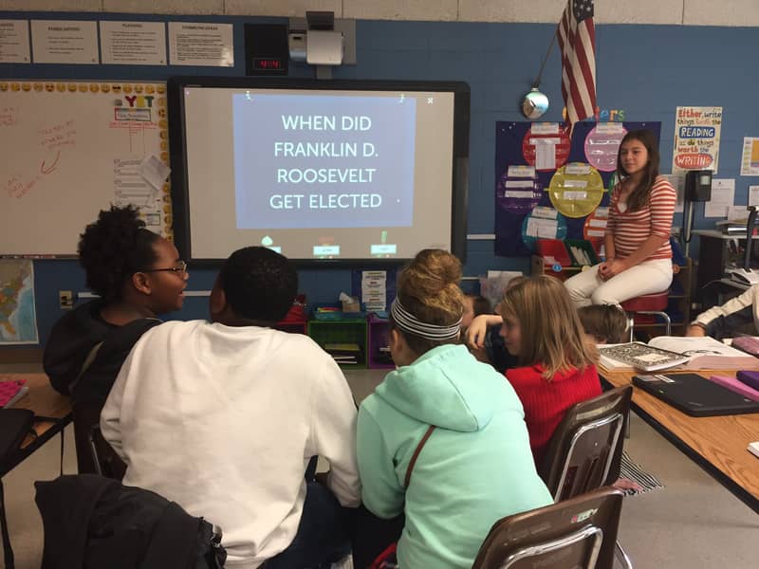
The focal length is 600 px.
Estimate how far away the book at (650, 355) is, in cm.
205.1
